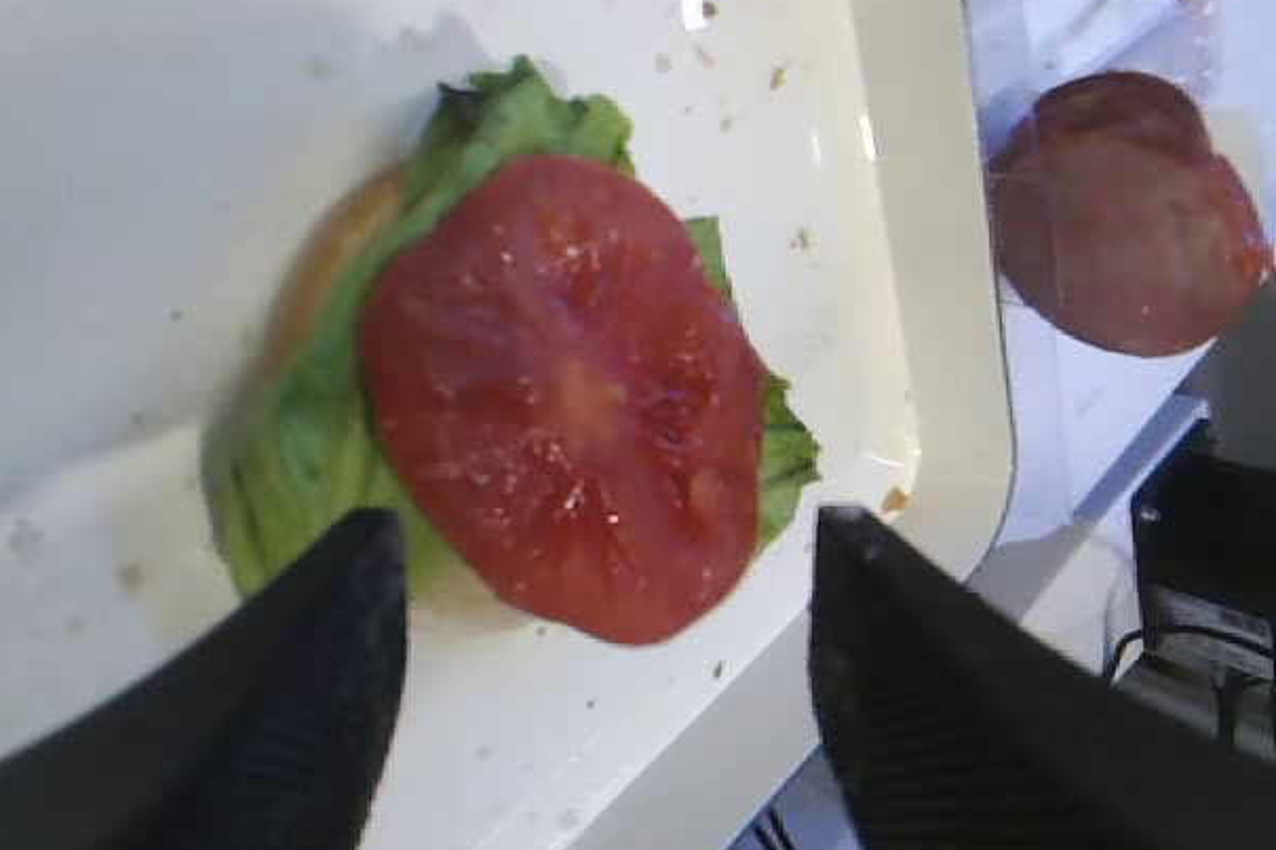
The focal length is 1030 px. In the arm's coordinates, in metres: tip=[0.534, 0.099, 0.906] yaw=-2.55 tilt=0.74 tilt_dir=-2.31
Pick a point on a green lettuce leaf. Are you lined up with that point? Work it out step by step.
Green lettuce leaf: at (294, 462)
Spot straight below the gripper: (395, 476)
Error right in the picture: about -0.012 m
Error up in the picture: about 0.003 m
Picture right, in the arm's axes = (cos(yaw), sin(yaw)) = (cos(-2.55), sin(-2.55)) = (-0.830, -0.558)
Picture up, in the arm's axes = (-sin(yaw), cos(yaw)) = (0.558, -0.830)
Move = error right * picture right + error up * picture up = -0.012 * (-0.830, -0.558) + 0.003 * (0.558, -0.830) = (0.012, 0.004) m
New position = tip + move = (0.534, 0.099) + (0.012, 0.004) = (0.546, 0.103) m
Length of the move = sqrt(0.012^2 + 0.004^2) = 0.013 m
Lined up (within 0.02 m)? 0.013 < 0.02, so yes
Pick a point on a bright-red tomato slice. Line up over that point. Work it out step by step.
Bright-red tomato slice: at (566, 378)
Spot straight below the gripper: (395, 476)
Error right in the picture: about 0.026 m
Error up in the picture: about 0.013 m
Picture right, in the arm's axes = (cos(yaw), sin(yaw)) = (cos(-2.55), sin(-2.55)) = (-0.830, -0.558)
Picture up, in the arm's axes = (-sin(yaw), cos(yaw)) = (0.558, -0.830)
Move = error right * picture right + error up * picture up = 0.026 * (-0.830, -0.558) + 0.013 * (0.558, -0.830) = (-0.014, -0.025) m
New position = tip + move = (0.534, 0.099) + (-0.014, -0.025) = (0.520, 0.074) m
Length of the move = sqrt((-0.014)^2 + (-0.025)^2) = 0.029 m
Lined up already (within 0.02 m)? 0.029 >= 0.02, so no
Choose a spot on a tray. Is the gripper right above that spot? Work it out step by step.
Tray: at (171, 64)
Spot straight below the gripper: (395, 476)
Error right in the picture: about -0.018 m
Error up in the picture: about 0.061 m
Picture right, in the arm's axes = (cos(yaw), sin(yaw)) = (cos(-2.55), sin(-2.55)) = (-0.830, -0.558)
Picture up, in the arm's axes = (-sin(yaw), cos(yaw)) = (0.558, -0.830)
Move = error right * picture right + error up * picture up = -0.018 * (-0.830, -0.558) + 0.061 * (0.558, -0.830) = (0.049, -0.041) m
New position = tip + move = (0.534, 0.099) + (0.049, -0.041) = (0.583, 0.058) m
Length of the move = sqrt(0.049^2 + (-0.041)^2) = 0.064 m
Lined up (within 0.02 m)? 0.064 >= 0.02, so no
